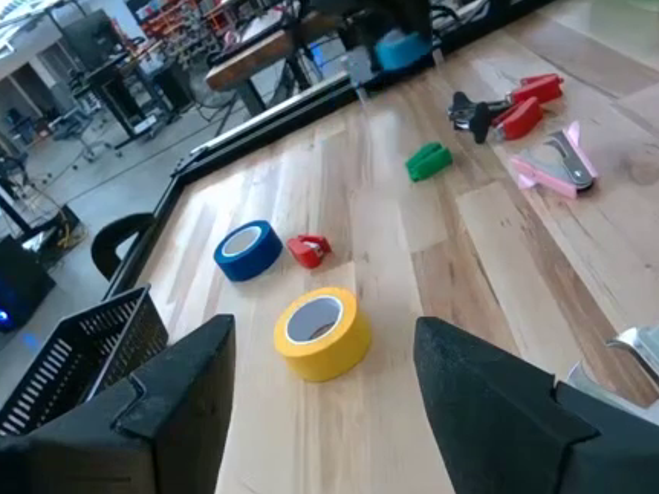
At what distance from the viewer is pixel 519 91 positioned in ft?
1.476

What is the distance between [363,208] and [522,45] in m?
0.301

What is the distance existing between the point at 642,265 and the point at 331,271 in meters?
0.209

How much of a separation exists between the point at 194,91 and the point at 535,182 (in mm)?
5056

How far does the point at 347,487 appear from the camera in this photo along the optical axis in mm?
245

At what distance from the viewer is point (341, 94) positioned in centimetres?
71.8

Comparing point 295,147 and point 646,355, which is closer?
point 646,355

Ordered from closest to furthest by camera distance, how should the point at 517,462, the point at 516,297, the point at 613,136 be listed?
the point at 517,462 → the point at 516,297 → the point at 613,136

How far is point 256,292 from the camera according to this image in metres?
0.428

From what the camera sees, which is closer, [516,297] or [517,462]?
[517,462]

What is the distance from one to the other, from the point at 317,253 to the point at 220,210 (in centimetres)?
24.5

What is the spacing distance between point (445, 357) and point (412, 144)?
1.466 ft

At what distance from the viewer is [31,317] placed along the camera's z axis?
3238mm

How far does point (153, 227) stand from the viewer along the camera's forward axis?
646 mm

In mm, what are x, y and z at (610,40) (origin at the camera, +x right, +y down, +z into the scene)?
(265, -195, 493)

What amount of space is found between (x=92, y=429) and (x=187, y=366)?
0.067 feet

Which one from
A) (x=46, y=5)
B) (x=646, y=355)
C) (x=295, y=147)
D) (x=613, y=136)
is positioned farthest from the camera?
(x=46, y=5)

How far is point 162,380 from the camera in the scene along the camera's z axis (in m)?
0.072

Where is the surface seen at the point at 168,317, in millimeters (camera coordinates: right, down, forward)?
(-155, 68, 465)

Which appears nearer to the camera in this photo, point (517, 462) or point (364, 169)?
point (517, 462)

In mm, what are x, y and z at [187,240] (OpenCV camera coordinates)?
(-174, -7, 591)

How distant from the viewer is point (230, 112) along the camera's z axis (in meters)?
4.831

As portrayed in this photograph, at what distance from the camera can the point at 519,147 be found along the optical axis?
0.417m
